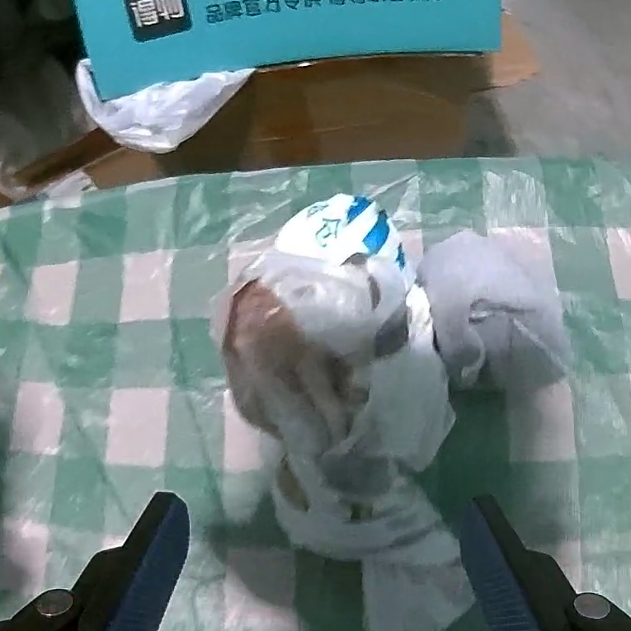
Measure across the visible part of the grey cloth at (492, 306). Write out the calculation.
Real size ≈ 5.9 cm
Endpoints: (476, 232), (512, 390)
Size in pixels = √((512 − 476)² + (390 − 232)²) = 162 px
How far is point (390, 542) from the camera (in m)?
0.157
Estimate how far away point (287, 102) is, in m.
0.409
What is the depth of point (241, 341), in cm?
14.7
